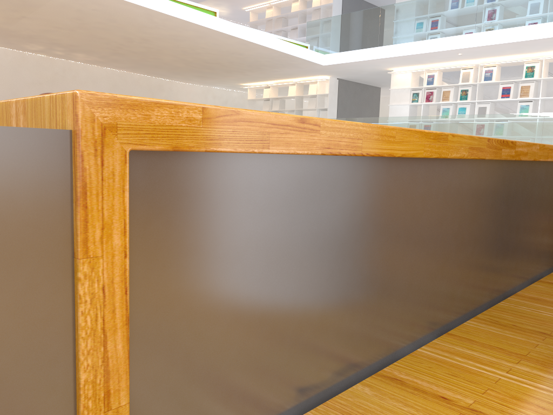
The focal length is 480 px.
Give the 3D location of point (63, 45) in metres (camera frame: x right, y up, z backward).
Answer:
(-4.30, 3.28, -9.67)

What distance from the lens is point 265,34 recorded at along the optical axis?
8.81 metres

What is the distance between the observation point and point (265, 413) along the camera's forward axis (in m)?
0.63

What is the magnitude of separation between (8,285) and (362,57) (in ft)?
31.2

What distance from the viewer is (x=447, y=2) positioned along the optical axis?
813cm

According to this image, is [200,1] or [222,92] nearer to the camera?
[200,1]

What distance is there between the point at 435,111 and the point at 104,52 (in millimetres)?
9044

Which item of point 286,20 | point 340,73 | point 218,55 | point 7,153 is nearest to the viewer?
point 7,153

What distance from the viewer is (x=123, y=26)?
8.33m

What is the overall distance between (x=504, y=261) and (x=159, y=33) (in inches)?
333

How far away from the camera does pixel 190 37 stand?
28.5 ft

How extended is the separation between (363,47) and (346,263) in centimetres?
930

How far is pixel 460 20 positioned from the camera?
799 centimetres

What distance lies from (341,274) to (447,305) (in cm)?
41

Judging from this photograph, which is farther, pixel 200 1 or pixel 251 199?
pixel 200 1

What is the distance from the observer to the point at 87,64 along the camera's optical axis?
444 inches

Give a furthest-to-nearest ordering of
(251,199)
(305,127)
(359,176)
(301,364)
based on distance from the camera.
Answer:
(359,176), (301,364), (305,127), (251,199)

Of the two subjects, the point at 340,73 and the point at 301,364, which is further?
the point at 340,73

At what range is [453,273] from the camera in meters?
1.02

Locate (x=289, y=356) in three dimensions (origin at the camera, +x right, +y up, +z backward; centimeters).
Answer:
(2, -20, -65)

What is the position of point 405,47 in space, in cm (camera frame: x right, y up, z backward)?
(232, 287, -858)

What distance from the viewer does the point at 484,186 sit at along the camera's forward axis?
3.59 ft

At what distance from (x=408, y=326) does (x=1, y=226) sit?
0.73 metres
